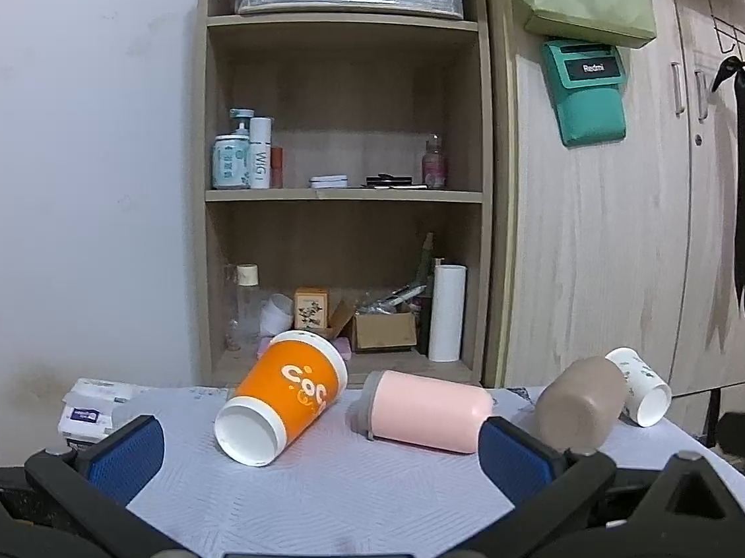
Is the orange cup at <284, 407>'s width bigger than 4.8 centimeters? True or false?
true

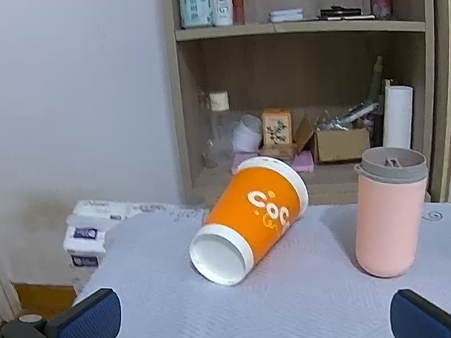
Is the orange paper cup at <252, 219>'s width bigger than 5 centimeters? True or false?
true

